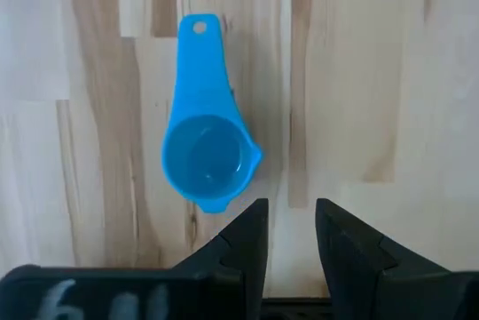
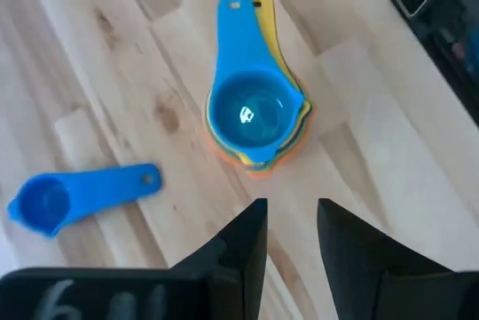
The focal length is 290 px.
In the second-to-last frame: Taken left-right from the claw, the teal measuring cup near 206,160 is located 2.4 inches to the left.
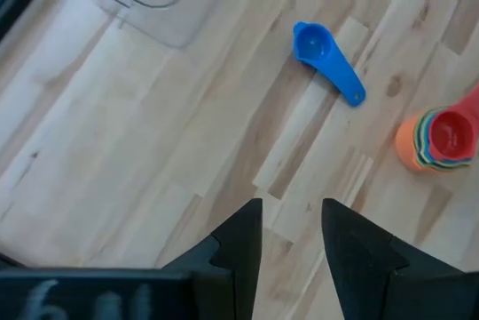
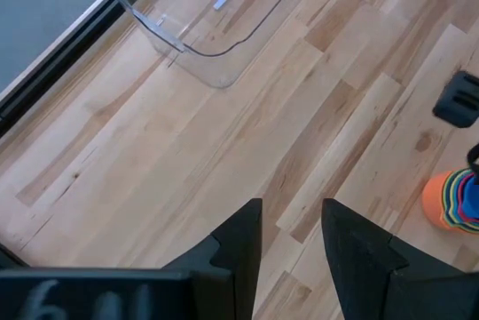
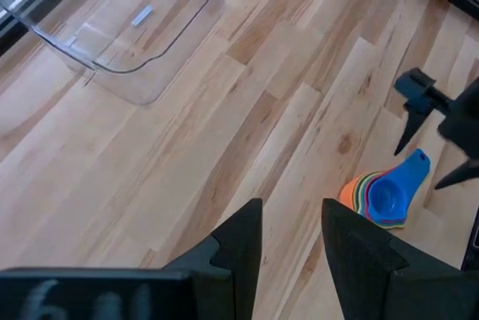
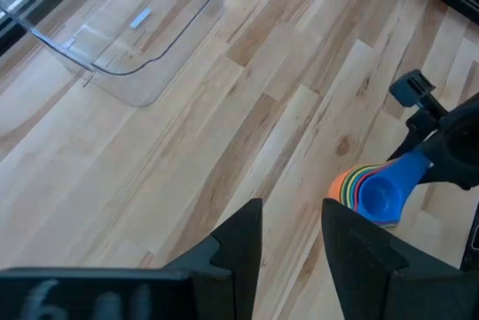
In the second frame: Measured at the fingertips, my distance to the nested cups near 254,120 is 5.0 inches.
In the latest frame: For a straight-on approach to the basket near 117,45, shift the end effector 9.3 inches to the left and 2.9 inches up.
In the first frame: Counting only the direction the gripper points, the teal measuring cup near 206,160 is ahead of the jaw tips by 4.5 inches.
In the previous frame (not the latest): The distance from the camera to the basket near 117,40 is 16.5 inches.
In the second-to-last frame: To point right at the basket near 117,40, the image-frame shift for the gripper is up.
